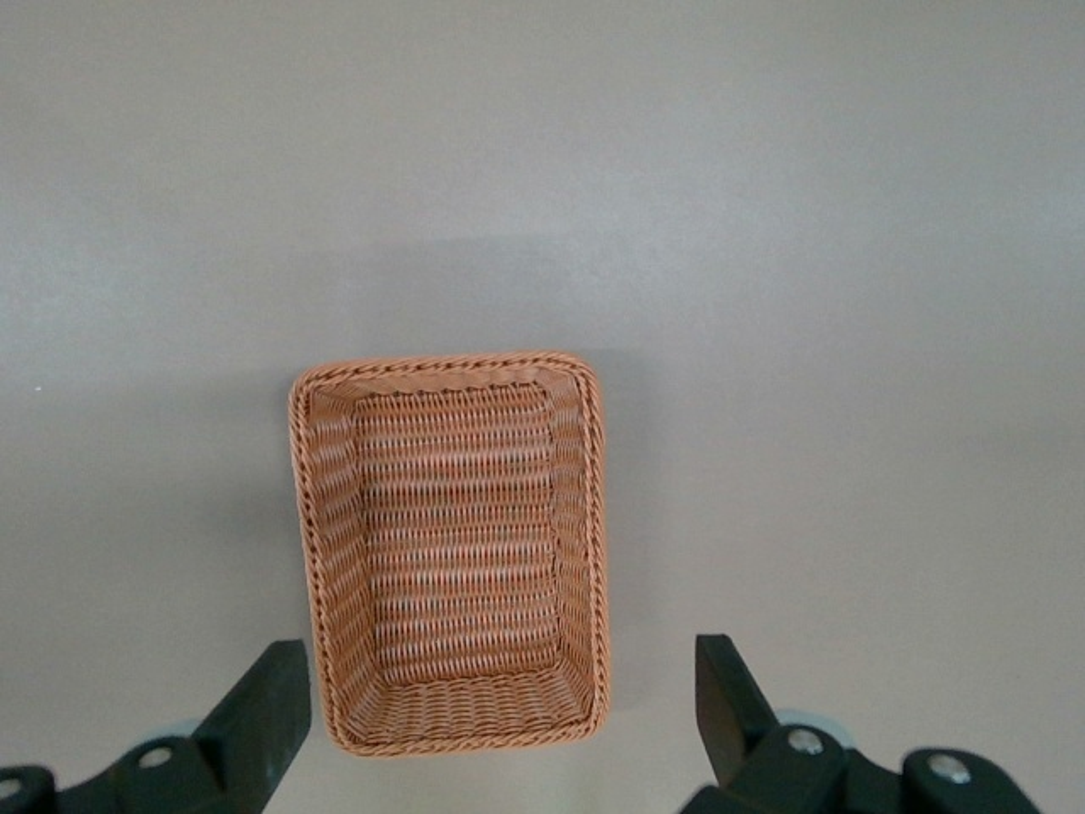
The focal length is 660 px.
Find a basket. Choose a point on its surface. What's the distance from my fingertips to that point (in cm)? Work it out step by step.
Where the fingertips would meet: pixel (503, 648), depth: about 16.4 cm
Basket: pixel (450, 470), depth: about 57.5 cm
Forward = object depth - fingertip depth = 57.5 - 16.4 = 41.1 cm
Right of the fingertips: about -7.4 cm
Down from the fingertips: about -0.7 cm
Total distance = sqrt(forward^2 + right^2 + down^2) = sqrt(41.1^2 + (-7.4)^2 + (-0.7)^2) = 41.8 cm
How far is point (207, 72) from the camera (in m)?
0.514
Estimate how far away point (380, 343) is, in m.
0.556
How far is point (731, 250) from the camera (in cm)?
55.7
